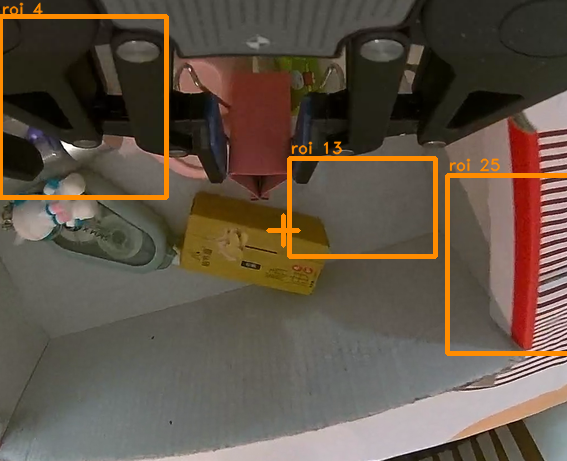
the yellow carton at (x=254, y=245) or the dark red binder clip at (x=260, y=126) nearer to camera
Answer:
the dark red binder clip
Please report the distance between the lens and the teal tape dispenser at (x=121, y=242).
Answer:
0.218 metres
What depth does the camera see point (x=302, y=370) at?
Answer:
0.181 metres
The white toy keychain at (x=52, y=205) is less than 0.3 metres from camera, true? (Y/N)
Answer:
Y
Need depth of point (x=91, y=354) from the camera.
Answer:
0.231 metres
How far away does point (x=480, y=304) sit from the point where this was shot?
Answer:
0.176 metres
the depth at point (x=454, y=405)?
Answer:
0.317 metres
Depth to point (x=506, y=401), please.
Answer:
0.324 metres
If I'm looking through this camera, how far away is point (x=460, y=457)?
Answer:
0.868 metres
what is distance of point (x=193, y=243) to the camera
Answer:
0.202 metres
